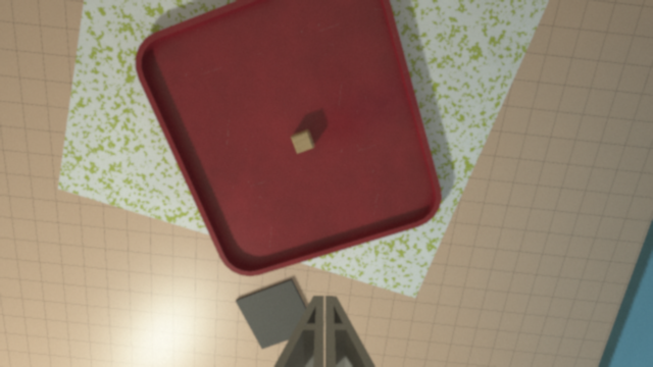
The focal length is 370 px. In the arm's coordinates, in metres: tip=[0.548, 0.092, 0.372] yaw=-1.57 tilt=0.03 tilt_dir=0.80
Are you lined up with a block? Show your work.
Block: pixel (302, 141)
Where the gripper would land: (330, 168)
Offset right in the image ≈ -0.031 m
Offset up in the image ≈ 0.037 m
Image right, in the arm's axes = (cos(yaw), sin(yaw)) = (cos(-1.57), sin(-1.57)) = (0.001, -1.000)
Image up, in the arm's axes = (-sin(yaw), cos(yaw)) = (1.000, 0.001)
Move = offset right * image right + offset up * image up = -0.031 * (0.001, -1.000) + 0.037 * (1.000, 0.001) = (0.037, 0.031) m
Goal = tip + move = (0.548, 0.092) + (0.037, 0.031) = (0.585, 0.123) m
Length of the move = sqrt(0.037^2 + 0.031^2) = 0.048 m
Lined up (within 0.02 m)? 0.048 >= 0.02, so no
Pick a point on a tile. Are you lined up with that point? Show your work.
Tile: pixel (272, 312)
Where the gripper would land: (330, 168)
Offset right in the image ≈ -0.077 m
Offset up in the image ≈ -0.200 m
Image right, in the arm's axes = (cos(yaw), sin(yaw)) = (cos(-1.57), sin(-1.57)) = (0.001, -1.000)
Image up, in the arm's axes = (-sin(yaw), cos(yaw)) = (1.000, 0.001)
Move = offset right * image right + offset up * image up = -0.077 * (0.001, -1.000) + (-0.200) * (1.000, 0.001) = (-0.200, 0.077) m
Goal = tip + move = (0.548, 0.092) + (-0.200, 0.077) = (0.348, 0.169) m
Length of the move = sqrt((-0.200)^2 + 0.077^2) = 0.214 m
Lined up (within 0.02 m)? 0.214 >= 0.02, so no
